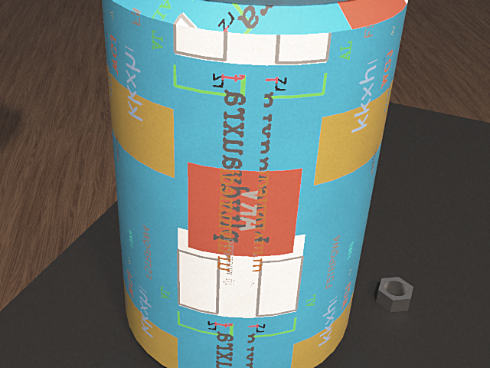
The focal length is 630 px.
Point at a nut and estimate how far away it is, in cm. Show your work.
Pixel: (396, 289)
Opposite edges: (378, 290), (410, 298)
Size in the image = sqrt((410 - 378)^2 + (298 - 290)^2) = 33 px
Actual size ≈ 1.3 cm
Distance from the camera = focal length * actual size / size in the image = 630 * 1.3 / 33 = 24.8 cm
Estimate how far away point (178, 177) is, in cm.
17.0
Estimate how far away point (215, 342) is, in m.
0.199
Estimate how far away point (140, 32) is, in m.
0.155
